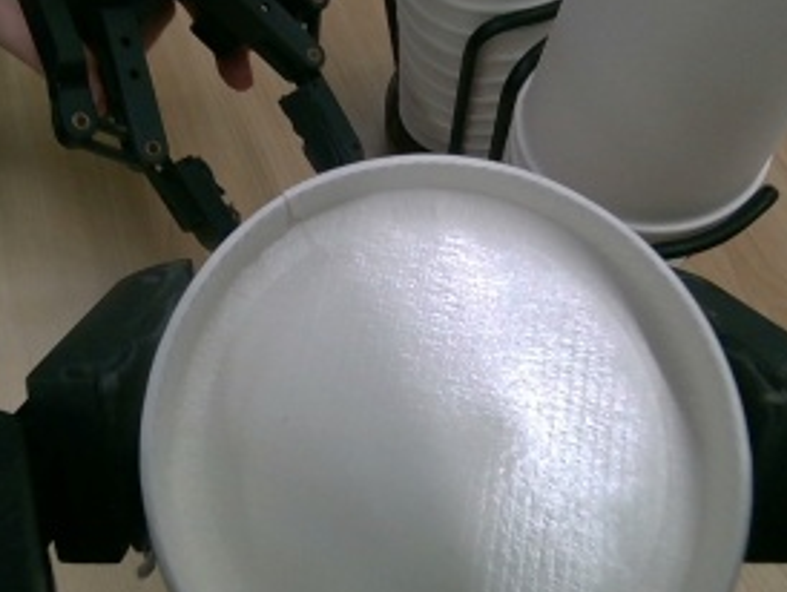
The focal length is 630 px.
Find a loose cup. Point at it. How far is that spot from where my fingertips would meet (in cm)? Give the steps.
Where the fingertips would meet: at (404, 303), depth ≈ 11.2 cm
Loose cup: at (438, 409), depth ≈ 7.3 cm
Ahead = object depth − fingertip depth = 7.3 − 11.2 = -3.9 cm
Right of the fingertips ≈ 0.1 cm
Down from the fingertips ≈ 1.0 cm
Distance = √(ahead² + right² + down²) = √((-3.9)² + 0.1² + 1.0²) = 4.0 cm
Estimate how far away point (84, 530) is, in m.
0.073
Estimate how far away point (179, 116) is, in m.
0.395
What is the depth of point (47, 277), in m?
0.362
